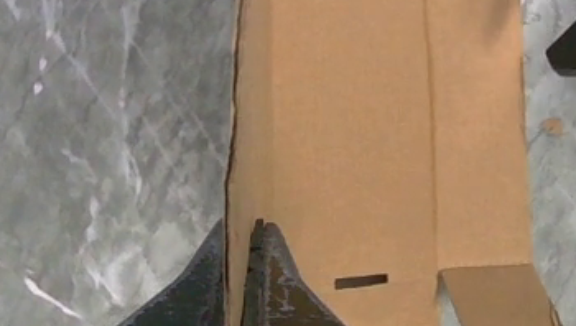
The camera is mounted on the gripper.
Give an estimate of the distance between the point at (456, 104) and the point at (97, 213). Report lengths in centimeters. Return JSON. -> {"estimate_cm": 16.7}
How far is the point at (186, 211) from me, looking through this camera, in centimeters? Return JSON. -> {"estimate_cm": 30.9}
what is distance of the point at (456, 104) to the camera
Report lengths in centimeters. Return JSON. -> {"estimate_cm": 32.7}
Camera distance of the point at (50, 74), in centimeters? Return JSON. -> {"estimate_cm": 30.2}
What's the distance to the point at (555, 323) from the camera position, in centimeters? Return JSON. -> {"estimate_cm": 31.7}
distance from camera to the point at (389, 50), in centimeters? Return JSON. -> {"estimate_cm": 31.3}
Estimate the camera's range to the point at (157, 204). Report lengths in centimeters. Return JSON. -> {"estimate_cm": 30.7}
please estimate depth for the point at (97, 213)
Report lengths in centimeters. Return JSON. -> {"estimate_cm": 30.2}
